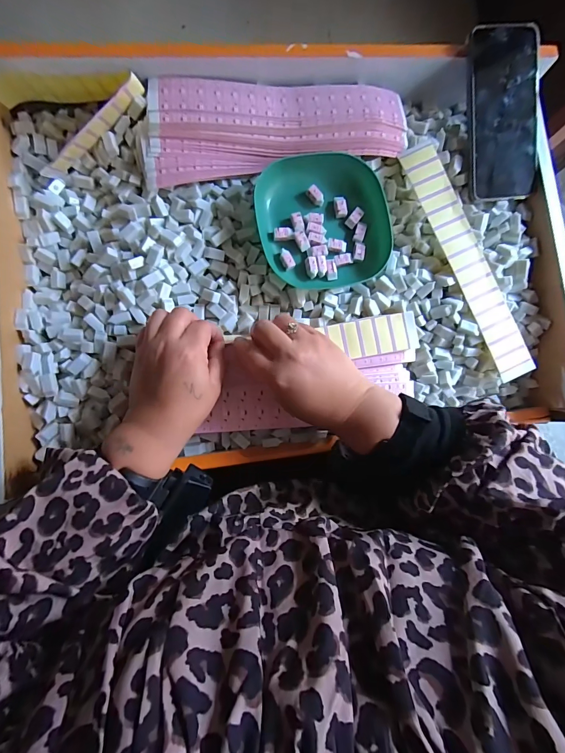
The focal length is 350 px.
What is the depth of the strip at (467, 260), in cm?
37.8
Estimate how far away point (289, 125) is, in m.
0.358
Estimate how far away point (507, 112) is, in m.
0.371
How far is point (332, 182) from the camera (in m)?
0.353
